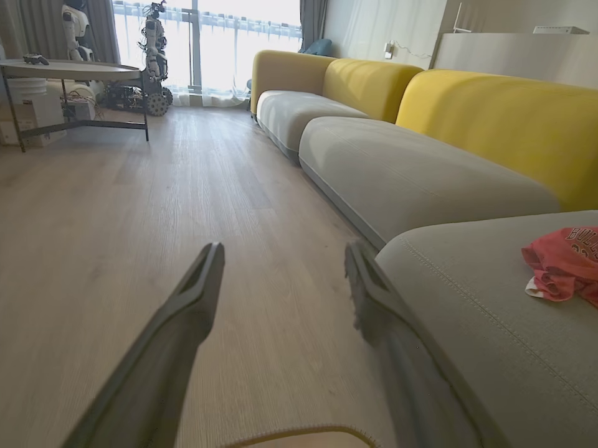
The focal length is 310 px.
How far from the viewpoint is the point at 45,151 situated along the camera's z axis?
1.690m

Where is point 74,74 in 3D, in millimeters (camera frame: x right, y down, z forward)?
(-1224, -813, 1582)

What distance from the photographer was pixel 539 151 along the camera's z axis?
1.072 metres

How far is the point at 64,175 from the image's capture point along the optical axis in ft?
4.711

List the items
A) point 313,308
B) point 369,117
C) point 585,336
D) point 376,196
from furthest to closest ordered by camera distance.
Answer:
point 369,117 > point 376,196 > point 313,308 > point 585,336

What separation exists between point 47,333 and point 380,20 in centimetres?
288.3

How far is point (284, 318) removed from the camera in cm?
82.4

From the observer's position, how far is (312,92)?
9.025ft

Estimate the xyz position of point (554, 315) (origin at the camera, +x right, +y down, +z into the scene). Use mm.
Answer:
(351, 127, 419)

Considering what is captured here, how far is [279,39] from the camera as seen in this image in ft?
11.305

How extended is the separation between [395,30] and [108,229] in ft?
7.797

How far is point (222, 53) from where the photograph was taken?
10.905 feet

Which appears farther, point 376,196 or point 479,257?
point 376,196

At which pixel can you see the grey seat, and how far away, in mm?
[519, 349], 401 mm

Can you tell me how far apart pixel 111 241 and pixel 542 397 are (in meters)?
1.161

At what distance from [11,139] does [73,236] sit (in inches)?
46.30

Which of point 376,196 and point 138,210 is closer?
point 376,196

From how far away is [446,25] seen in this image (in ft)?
6.120
